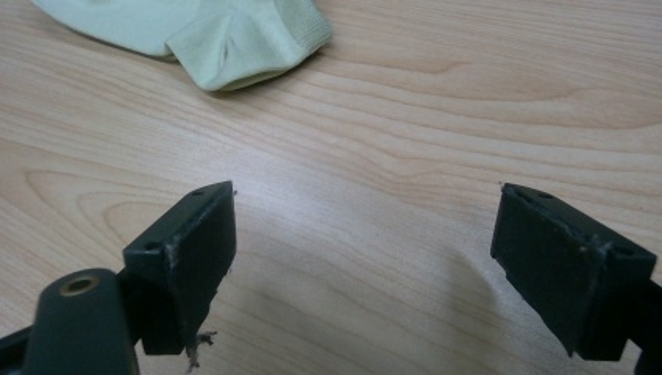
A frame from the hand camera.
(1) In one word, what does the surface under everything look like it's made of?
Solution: Wood
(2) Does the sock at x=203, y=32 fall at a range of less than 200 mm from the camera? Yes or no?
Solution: Yes
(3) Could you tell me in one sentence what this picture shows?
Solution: Two worn black gripper fingers reach in from the lower corners over a light wood-grain surface, with a pale greenish-cream sock lying at the top left.
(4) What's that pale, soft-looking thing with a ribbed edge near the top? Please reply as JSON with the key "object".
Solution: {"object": "sock"}
